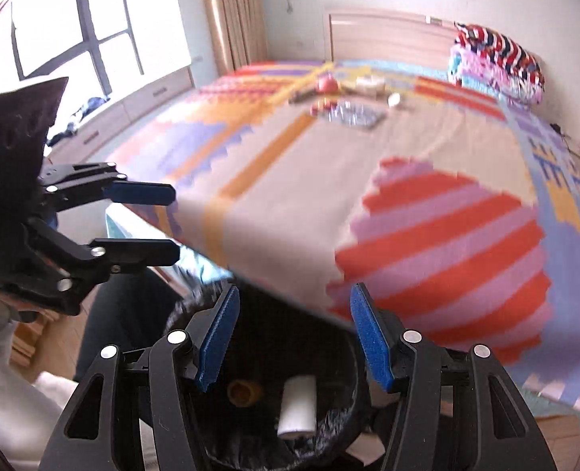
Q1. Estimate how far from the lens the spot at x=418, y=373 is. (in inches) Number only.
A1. 2.3

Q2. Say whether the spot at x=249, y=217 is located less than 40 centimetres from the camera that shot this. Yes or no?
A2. Yes.

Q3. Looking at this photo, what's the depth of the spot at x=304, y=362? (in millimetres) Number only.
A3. 344

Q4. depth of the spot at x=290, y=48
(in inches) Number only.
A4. 70.3

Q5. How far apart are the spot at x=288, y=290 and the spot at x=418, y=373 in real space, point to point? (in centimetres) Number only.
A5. 14.7

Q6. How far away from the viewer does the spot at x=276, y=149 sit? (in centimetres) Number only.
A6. 25.6

